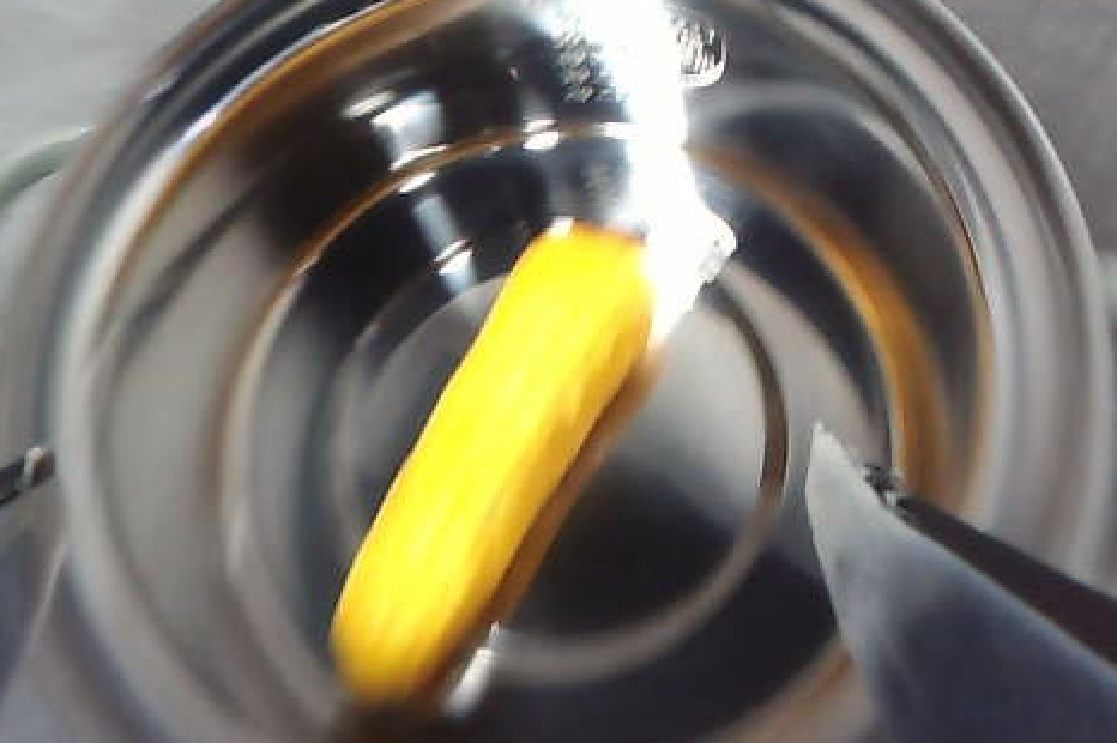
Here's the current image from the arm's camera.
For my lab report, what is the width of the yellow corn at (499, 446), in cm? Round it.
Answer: 3 cm.
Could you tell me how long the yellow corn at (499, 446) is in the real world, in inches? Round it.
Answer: 5 in.
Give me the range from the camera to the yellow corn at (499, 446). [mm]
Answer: 262 mm.
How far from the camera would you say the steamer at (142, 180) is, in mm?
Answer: 292 mm.
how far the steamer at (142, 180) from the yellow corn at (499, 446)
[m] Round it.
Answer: 0.12 m.
